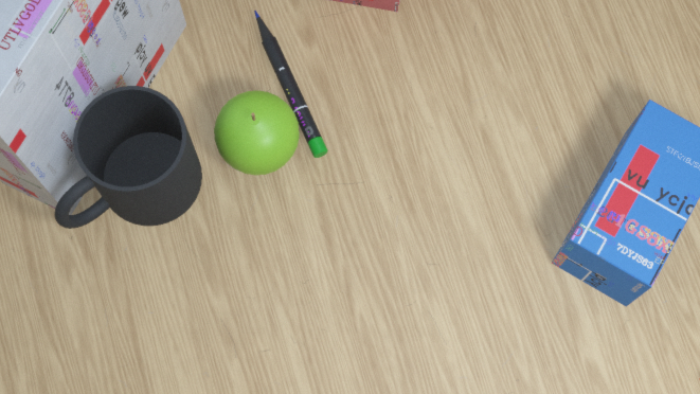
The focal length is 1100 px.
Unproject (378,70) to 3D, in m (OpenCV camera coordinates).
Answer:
(0.023, -0.103, 0.894)

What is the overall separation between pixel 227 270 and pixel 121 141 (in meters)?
0.133

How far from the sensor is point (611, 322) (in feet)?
2.743

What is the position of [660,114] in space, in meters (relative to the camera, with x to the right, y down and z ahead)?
(0.231, -0.061, 0.806)

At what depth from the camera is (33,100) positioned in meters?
0.701

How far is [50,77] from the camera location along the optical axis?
2.325 feet

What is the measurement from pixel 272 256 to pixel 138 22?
20.2 cm

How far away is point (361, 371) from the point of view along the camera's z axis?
82.4cm

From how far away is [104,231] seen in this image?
85.4 cm

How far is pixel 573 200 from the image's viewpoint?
34.02 inches

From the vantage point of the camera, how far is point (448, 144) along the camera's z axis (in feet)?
2.876

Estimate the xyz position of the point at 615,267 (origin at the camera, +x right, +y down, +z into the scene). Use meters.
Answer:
(0.190, 0.050, 0.775)

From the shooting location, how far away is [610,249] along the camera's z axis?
776 mm

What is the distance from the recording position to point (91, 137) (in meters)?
0.812
